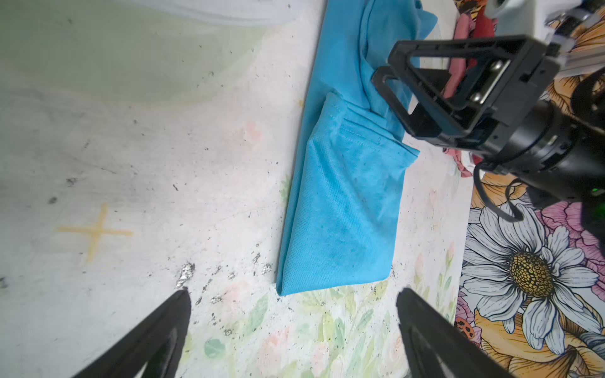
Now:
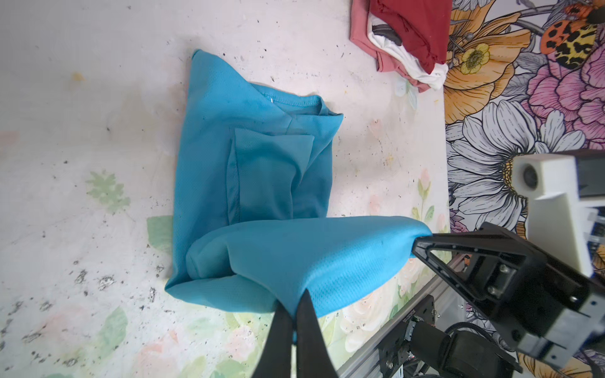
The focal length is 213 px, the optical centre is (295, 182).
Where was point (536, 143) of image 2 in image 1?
[543, 248]
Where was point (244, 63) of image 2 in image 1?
hidden
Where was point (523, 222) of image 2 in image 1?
[521, 314]
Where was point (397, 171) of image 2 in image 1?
[437, 238]
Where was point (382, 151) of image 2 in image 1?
[432, 217]
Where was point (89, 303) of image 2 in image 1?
[253, 283]
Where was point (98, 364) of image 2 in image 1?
[241, 341]
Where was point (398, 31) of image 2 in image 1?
hidden
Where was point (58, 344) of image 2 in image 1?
[227, 312]
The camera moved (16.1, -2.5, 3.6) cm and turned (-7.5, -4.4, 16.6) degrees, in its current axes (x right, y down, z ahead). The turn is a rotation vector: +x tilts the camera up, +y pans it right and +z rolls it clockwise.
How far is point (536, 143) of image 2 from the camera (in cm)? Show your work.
In image 1: (543, 248)
Lens distortion: small
Corrected for the turn = (543, 248) rotated by (7.5, 4.4, -16.6) degrees = (588, 142)
Shift in x = 588 - 536 = 52 px
Pixels from centre = 588 - 295 = 293 px
Depth = (focal length * move right - pixels from centre * move ahead) / shift = (213 * 16.1 - 293 * 3.6) / 52 = (3429.3 - 1054.8) / 52 = 2374.5 / 52 = 45.7 cm
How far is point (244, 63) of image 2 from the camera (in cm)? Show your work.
In image 1: hidden, so can't triangulate
Depth ~ 23.4 cm
